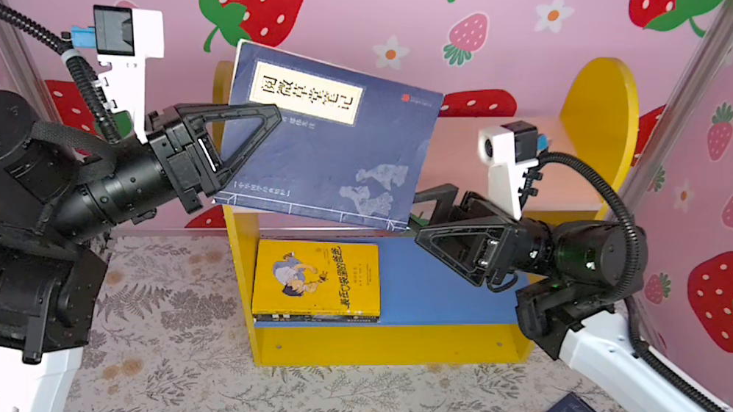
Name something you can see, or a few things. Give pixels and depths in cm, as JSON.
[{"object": "yellow cartoon cover book", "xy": [295, 282], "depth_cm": 90.8}]
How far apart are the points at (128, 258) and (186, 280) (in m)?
0.158
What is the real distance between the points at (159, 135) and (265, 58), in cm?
10.5
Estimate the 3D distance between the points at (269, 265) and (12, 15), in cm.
58.9
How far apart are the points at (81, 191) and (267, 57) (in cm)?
17.2
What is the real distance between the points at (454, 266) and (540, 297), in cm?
12.6
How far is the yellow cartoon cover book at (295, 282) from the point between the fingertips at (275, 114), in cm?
48.7
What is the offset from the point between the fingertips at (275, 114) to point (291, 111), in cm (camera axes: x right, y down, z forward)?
1.3, -0.2, 0.0
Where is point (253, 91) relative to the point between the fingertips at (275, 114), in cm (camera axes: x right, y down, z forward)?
-1.6, -1.3, -1.6
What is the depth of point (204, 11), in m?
0.905
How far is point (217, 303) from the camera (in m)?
1.117
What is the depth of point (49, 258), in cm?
38.5
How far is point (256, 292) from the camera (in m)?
0.895
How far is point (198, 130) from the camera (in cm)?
40.5
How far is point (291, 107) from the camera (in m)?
0.437
